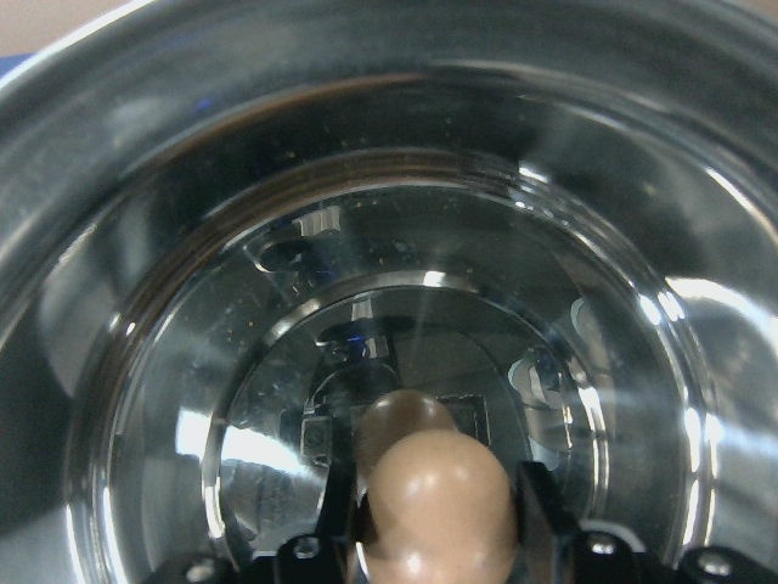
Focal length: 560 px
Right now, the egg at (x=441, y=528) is 0.023 metres from the gripper tips.
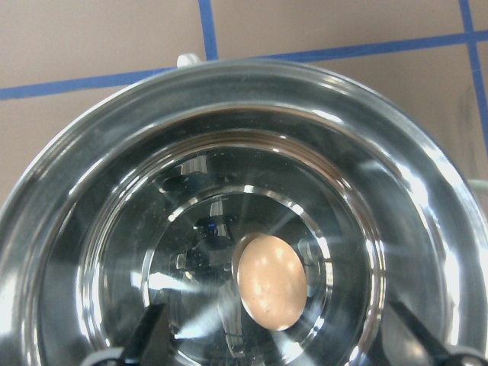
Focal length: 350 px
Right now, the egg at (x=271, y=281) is 0.070 metres from the gripper tips.
